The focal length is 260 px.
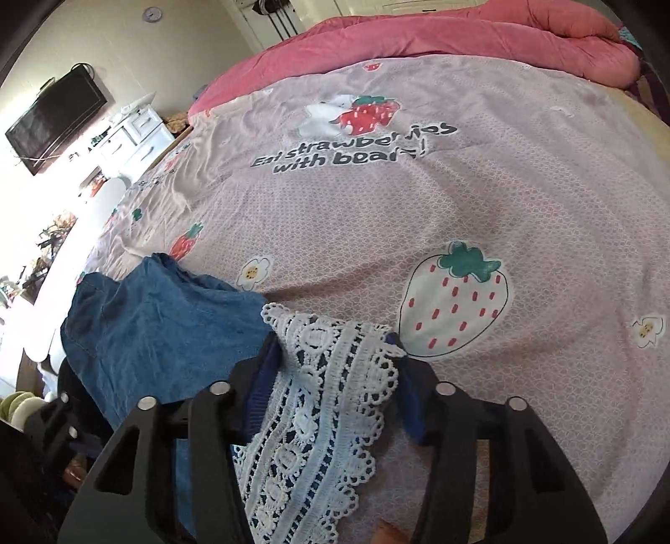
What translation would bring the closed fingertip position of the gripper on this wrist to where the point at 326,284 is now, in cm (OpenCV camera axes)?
(-0.5, -3.1, 3.0)

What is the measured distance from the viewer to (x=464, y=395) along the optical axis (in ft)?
0.224

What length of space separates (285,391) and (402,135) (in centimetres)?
24.4

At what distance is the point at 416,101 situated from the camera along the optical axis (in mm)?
257

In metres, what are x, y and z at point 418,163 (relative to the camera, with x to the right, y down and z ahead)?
(0.070, -0.092, 0.188)

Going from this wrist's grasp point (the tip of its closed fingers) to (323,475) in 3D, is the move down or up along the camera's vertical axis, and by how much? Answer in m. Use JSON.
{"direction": "down", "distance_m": 0.048}

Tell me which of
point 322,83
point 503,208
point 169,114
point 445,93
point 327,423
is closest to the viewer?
point 327,423

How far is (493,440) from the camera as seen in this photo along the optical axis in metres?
0.058

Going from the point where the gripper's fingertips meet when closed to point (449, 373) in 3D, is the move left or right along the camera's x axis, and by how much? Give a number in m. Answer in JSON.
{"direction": "right", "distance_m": 0.052}

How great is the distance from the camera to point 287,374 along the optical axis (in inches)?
4.23

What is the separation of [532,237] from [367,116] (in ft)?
0.802

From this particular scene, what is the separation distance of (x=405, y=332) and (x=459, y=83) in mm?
355

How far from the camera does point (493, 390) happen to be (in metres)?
0.090

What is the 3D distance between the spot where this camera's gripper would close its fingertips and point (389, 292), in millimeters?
41

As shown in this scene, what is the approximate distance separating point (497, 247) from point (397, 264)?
6.2 cm

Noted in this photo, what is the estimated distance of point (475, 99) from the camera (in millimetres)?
216

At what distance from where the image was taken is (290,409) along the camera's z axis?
0.339 feet

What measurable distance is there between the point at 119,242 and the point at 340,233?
53.9 centimetres

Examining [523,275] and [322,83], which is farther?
[322,83]

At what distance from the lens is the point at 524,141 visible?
15.5 centimetres

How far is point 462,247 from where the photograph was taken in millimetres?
135

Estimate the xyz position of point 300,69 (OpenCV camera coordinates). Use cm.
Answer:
(-8.2, -53.4, 50.1)

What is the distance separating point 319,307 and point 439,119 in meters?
0.226

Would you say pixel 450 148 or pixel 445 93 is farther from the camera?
pixel 445 93

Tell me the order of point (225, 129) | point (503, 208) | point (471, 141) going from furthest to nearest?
1. point (225, 129)
2. point (471, 141)
3. point (503, 208)

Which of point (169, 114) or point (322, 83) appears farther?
point (169, 114)

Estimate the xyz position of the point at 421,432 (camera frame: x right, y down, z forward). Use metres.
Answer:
(0.026, 0.045, 0.061)
